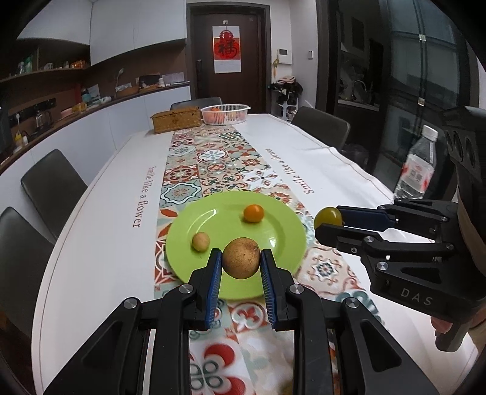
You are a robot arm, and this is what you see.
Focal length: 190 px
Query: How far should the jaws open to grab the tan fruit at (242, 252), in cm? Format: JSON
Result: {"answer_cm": 2}
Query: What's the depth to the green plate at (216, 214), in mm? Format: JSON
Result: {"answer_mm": 334}
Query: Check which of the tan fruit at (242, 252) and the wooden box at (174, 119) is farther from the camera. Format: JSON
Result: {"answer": "wooden box"}
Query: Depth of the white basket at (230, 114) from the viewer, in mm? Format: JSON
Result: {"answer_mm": 853}
